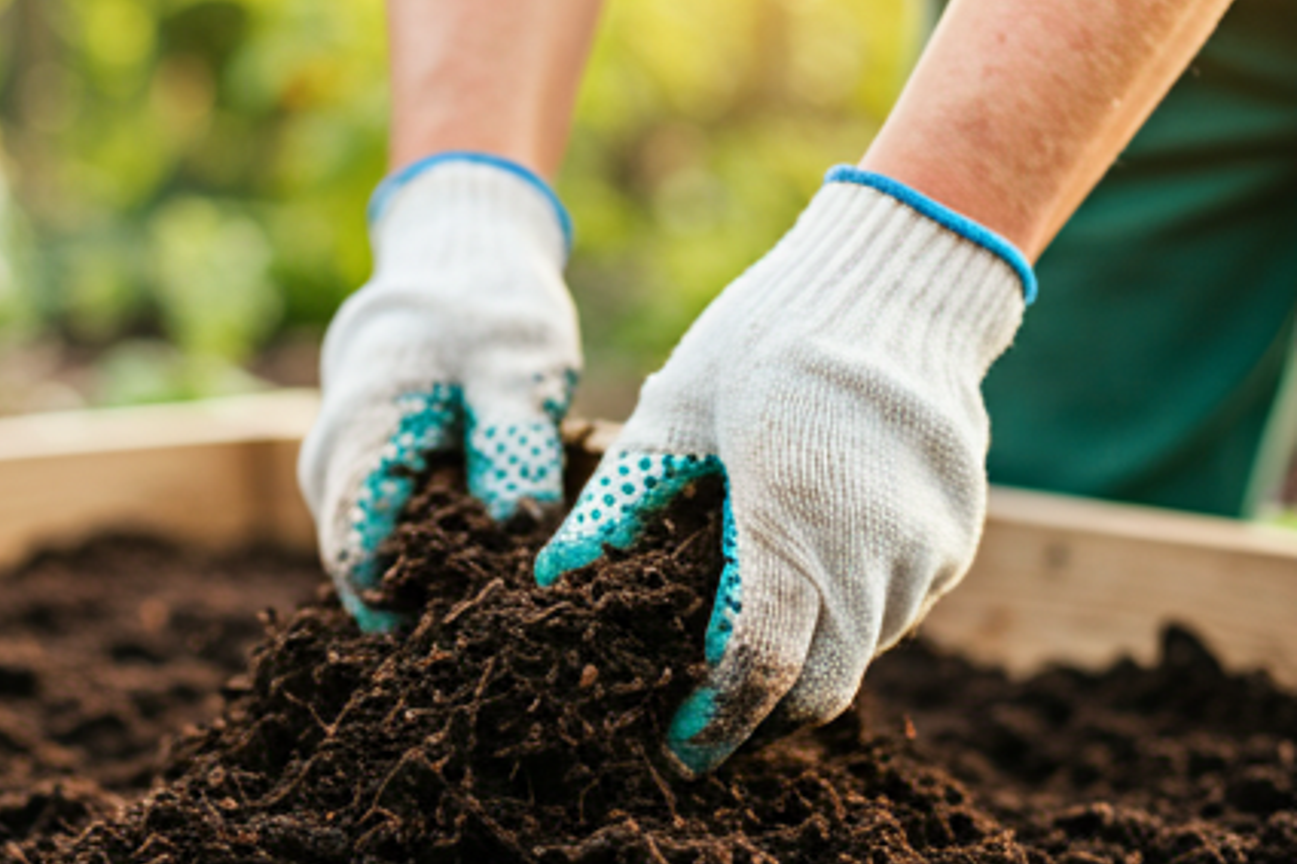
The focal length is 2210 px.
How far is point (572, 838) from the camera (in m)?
0.666
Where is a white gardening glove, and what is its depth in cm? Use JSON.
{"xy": [819, 450], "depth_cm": 68.2}
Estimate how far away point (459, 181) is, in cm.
86.4
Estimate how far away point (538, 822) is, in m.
0.665
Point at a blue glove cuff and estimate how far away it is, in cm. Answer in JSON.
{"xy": [944, 221], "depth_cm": 69.1}
